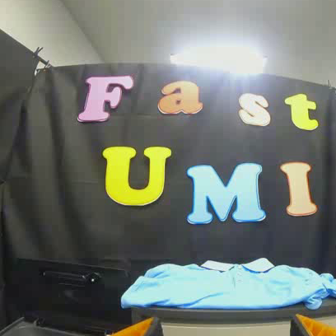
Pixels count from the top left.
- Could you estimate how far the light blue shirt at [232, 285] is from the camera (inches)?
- Close to 16.9 inches.
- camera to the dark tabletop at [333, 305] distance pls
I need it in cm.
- About 30.5 centimeters from the camera.
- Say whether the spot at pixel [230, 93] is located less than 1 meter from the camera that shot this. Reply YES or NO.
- NO
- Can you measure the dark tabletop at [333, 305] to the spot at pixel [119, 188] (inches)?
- About 42.3 inches, straight-line.
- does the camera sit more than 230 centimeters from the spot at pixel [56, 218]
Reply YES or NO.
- NO
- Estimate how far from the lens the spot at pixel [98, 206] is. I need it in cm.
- It's about 122.0 centimeters away.
